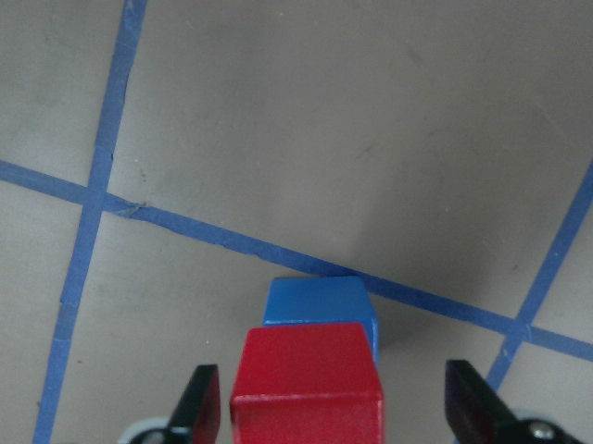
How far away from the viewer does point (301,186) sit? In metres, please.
0.216
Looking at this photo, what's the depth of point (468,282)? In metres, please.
0.228
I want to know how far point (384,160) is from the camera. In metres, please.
0.213
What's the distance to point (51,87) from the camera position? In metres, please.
0.205
